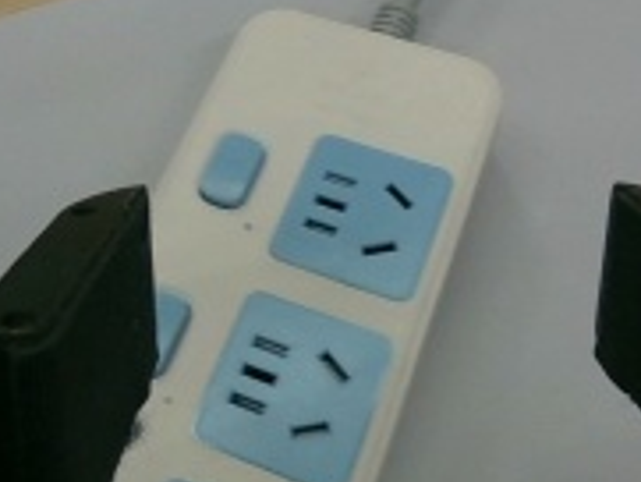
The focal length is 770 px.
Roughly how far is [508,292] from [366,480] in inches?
2.62

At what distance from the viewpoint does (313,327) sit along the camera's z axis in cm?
16.7

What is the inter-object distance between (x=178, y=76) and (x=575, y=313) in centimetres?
13.1

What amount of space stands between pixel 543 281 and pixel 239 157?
0.274 feet

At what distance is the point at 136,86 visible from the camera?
0.751 feet

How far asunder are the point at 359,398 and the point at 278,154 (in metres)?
0.06

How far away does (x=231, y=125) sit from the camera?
0.615 feet

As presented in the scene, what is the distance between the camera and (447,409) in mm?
187

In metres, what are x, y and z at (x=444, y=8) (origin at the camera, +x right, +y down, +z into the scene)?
(0.038, -0.071, 0.232)

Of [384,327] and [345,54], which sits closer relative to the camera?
[384,327]

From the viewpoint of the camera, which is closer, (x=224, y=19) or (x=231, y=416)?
(x=231, y=416)

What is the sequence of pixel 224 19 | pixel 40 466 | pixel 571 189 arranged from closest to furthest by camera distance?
pixel 40 466 < pixel 571 189 < pixel 224 19

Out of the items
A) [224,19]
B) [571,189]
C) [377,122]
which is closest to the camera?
[377,122]

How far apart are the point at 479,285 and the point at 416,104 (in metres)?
0.05

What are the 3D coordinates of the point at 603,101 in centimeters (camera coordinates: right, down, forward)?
(8.1, -4.0, 21.6)

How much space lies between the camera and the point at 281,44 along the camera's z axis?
0.20 metres

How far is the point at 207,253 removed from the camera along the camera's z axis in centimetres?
17.5

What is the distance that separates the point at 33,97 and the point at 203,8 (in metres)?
0.06

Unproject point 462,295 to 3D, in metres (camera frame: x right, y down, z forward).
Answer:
(0.036, 0.014, 0.198)

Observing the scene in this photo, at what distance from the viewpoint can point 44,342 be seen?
0.225 ft

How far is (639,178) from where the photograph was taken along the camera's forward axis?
0.21m

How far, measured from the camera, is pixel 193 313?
0.17 meters

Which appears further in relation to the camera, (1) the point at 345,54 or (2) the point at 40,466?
(1) the point at 345,54
